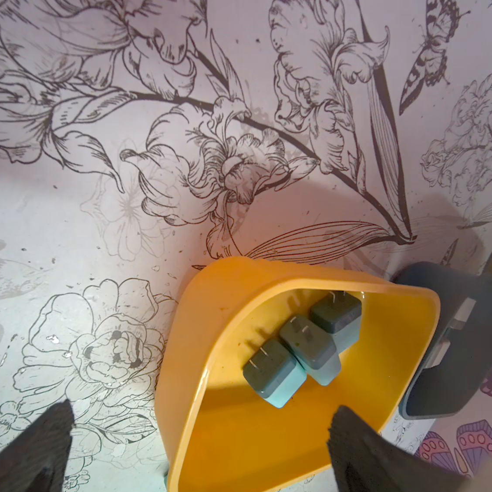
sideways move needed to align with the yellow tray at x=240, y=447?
3.0 cm to the right or so.
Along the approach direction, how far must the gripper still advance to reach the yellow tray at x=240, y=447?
8.3 cm more.
